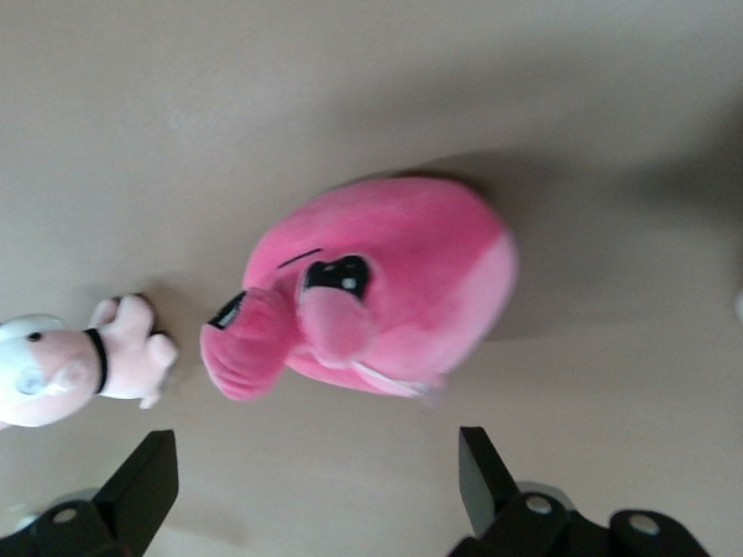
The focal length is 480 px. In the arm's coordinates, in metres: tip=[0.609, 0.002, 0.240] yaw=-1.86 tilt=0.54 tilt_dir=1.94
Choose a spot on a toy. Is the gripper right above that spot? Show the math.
Toy: at (372, 287)
Going straight down, the gripper lands at: (418, 292)
Error right in the image: about -0.014 m
Error up in the image: about 0.016 m
Image right, in the arm's axes = (cos(yaw), sin(yaw)) = (cos(-1.86), sin(-1.86)) = (-0.285, -0.958)
Image up, in the arm's axes = (-sin(yaw), cos(yaw)) = (0.958, -0.285)
Move = error right * image right + error up * image up = -0.014 * (-0.285, -0.958) + 0.016 * (0.958, -0.285) = (0.019, 0.009) m
Target = tip + move = (0.609, 0.002) + (0.019, 0.009) = (0.628, 0.011) m
Length of the move = sqrt(0.019^2 + 0.009^2) = 0.021 m
Lined up (within 0.02 m)? 0.021 >= 0.02, so no
